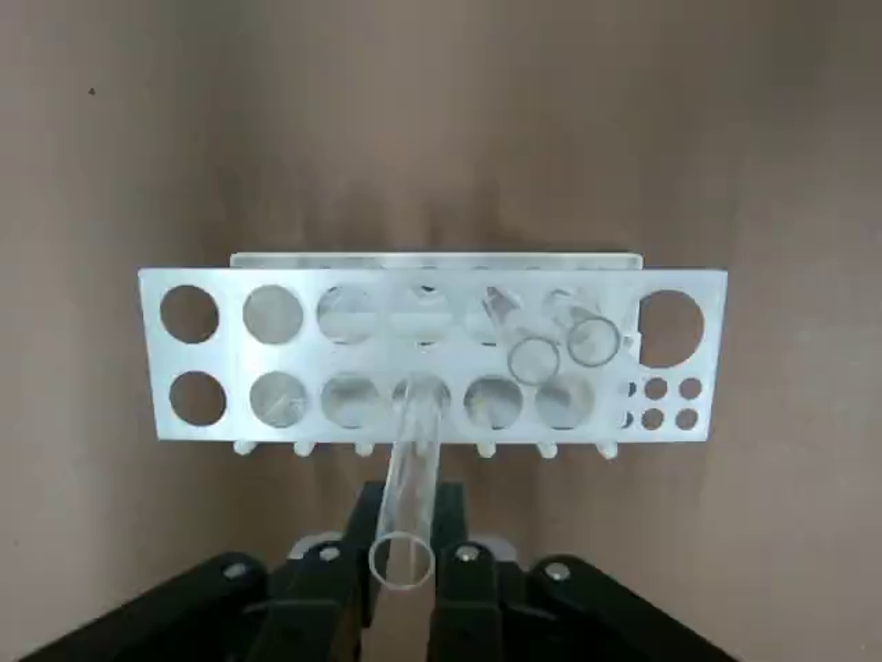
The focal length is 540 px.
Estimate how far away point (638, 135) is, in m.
0.278
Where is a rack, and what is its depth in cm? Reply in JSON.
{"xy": [208, 353], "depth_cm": 20.6}
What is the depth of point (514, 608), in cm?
9.9
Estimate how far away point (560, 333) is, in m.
0.152
